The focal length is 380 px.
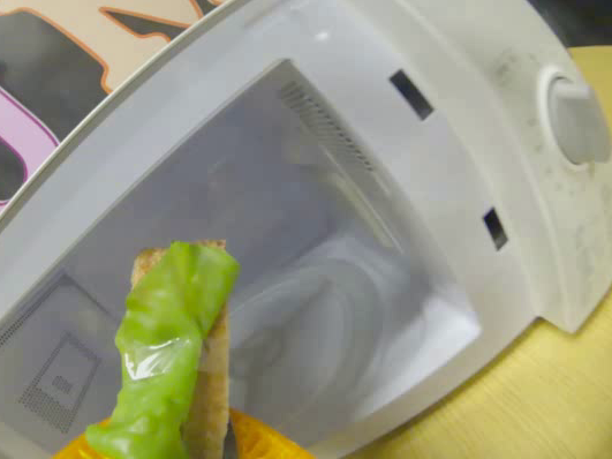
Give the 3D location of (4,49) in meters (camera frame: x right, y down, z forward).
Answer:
(-0.392, -0.319, 0.340)

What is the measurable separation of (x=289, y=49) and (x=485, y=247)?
12.3cm

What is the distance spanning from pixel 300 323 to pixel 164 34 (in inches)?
16.55

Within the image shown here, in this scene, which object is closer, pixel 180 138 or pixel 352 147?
pixel 180 138

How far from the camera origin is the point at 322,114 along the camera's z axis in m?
0.14

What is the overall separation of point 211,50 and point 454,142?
0.310 feet

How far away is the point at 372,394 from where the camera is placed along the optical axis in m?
0.20

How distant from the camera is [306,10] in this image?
0.355ft

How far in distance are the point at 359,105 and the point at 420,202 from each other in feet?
0.16

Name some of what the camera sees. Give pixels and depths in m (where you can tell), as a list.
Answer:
- sandwich [183,351]: 0.106 m
- open microwave [470,62]

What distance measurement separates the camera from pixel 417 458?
18.4 centimetres

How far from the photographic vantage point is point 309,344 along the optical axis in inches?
10.42

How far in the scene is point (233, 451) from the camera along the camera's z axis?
9.5 centimetres

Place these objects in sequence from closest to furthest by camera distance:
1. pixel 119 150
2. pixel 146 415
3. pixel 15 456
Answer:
pixel 146 415, pixel 119 150, pixel 15 456

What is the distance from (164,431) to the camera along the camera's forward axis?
0.282 ft

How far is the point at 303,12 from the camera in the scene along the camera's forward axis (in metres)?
0.11

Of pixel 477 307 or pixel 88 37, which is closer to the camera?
pixel 477 307

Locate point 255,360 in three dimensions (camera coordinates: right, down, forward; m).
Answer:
(-0.036, 0.119, 0.282)
